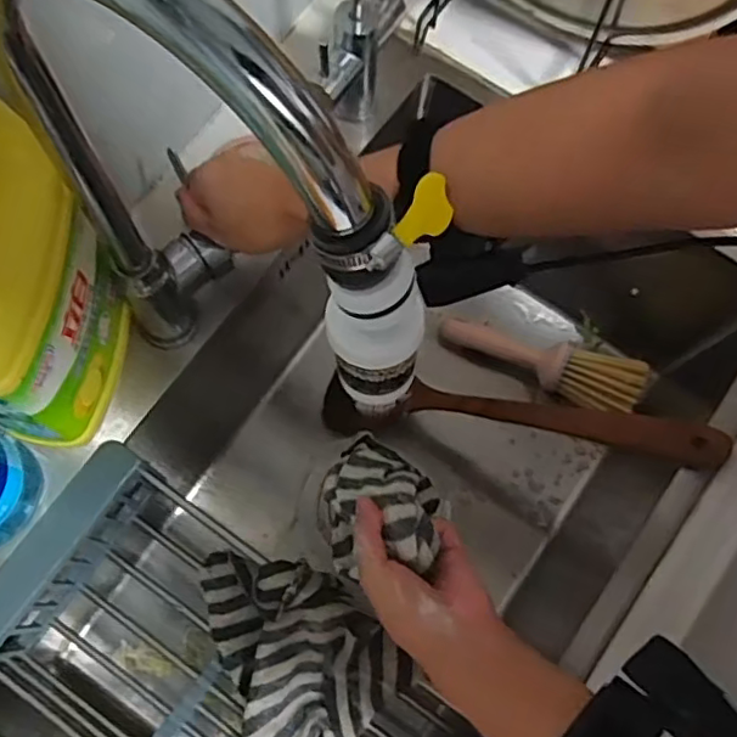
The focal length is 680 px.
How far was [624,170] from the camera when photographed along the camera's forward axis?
1.116 feet

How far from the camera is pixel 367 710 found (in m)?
0.509

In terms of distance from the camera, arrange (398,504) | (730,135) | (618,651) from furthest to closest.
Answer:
1. (618,651)
2. (398,504)
3. (730,135)

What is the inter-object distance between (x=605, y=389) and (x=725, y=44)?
43.1cm

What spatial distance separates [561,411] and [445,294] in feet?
0.629

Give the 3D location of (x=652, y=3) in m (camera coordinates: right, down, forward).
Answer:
(0.218, -0.277, 0.584)

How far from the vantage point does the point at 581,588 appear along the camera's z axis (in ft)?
2.460

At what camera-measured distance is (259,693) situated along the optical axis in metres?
0.495

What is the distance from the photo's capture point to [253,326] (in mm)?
816

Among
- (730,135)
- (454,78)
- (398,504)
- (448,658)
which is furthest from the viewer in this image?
(454,78)

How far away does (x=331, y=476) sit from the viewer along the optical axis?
470mm

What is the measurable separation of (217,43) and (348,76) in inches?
14.79

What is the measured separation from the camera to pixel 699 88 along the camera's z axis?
0.312 m

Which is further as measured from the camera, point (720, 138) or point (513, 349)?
point (513, 349)

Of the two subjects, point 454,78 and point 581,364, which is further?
point 581,364

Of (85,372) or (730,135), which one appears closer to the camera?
(730,135)

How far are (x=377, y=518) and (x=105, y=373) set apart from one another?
8.48 inches

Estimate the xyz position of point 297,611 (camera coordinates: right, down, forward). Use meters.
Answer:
(-0.054, 0.184, 0.486)

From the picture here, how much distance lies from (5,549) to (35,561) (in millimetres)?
23

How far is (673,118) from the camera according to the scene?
1.046ft

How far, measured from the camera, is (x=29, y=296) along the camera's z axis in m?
0.363

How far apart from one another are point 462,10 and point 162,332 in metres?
0.397

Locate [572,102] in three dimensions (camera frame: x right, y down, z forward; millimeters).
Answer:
(95, -122, 347)
